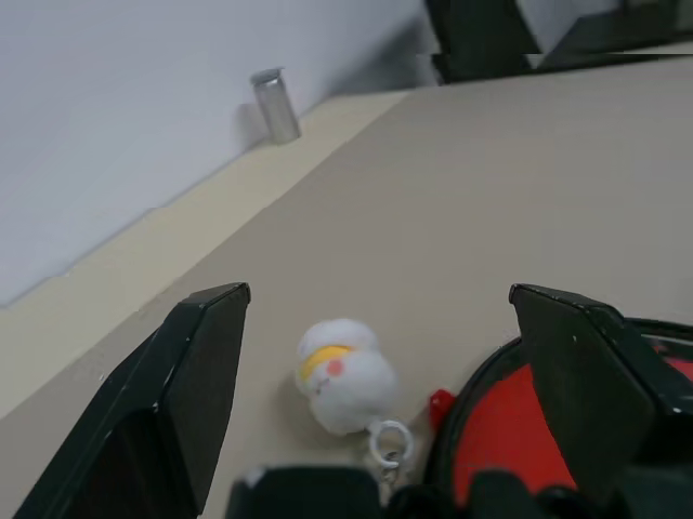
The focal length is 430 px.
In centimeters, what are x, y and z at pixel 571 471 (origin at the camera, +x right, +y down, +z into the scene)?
(4.0, 3.8, 7.6)

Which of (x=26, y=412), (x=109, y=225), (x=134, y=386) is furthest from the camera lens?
(x=109, y=225)

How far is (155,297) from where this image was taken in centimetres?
42.2

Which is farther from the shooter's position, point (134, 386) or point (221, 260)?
point (221, 260)

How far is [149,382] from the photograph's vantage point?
0.062 meters

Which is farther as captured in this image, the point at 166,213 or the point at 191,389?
the point at 166,213

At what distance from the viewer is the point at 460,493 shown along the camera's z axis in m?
0.176

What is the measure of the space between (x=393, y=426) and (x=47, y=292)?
19.75 inches

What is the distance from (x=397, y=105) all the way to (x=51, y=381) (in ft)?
1.966

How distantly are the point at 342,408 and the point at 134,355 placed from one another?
158 millimetres

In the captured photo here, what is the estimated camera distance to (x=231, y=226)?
1.643 feet

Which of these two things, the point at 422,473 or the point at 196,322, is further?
the point at 422,473

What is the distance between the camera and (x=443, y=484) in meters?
0.180

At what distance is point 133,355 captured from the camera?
0.066m

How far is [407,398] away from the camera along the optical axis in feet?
0.783

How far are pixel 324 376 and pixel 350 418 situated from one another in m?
0.025

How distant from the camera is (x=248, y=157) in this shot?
700 millimetres

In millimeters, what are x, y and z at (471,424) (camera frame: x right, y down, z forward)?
(59, 78, 201)

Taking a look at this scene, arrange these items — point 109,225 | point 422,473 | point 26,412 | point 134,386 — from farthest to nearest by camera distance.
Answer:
1. point 109,225
2. point 26,412
3. point 422,473
4. point 134,386

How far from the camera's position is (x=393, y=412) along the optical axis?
234mm

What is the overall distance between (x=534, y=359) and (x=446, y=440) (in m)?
0.119

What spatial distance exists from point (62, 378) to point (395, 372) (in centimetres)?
30.2

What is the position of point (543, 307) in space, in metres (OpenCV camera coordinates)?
(0.042, 0.010, 0.090)
